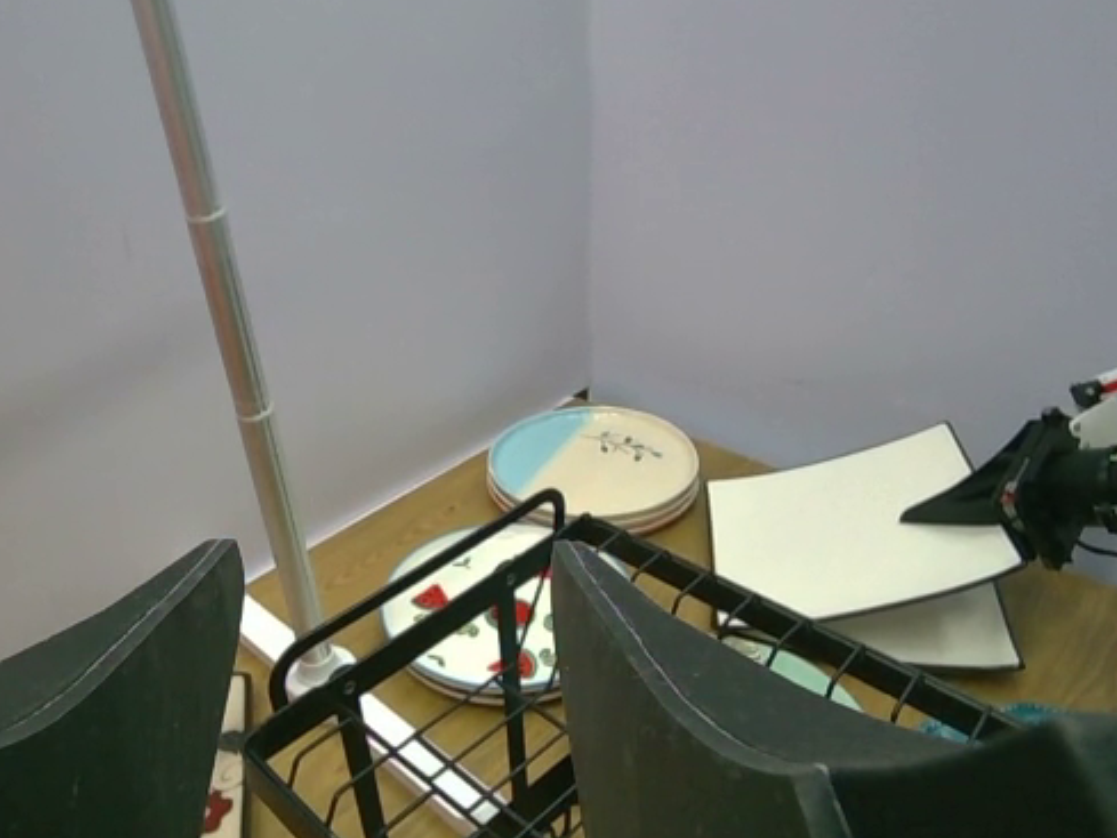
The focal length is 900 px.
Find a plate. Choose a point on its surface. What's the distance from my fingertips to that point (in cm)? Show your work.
Where the fingertips would meet: at (392, 562), depth ≈ 14.9 cm
Plate: at (620, 462), depth ≈ 89.7 cm
Forward = object depth − fingertip depth = 89.7 − 14.9 = 74.8 cm
Right of the fingertips ≈ 19.6 cm
Down from the fingertips ≈ -0.6 cm
Straight-line distance = √(forward² + right² + down²) = √(74.8² + 19.6² + (-0.6)²) = 77.3 cm
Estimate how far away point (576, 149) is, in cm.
96.8
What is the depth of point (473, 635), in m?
0.709
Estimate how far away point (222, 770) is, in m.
0.616
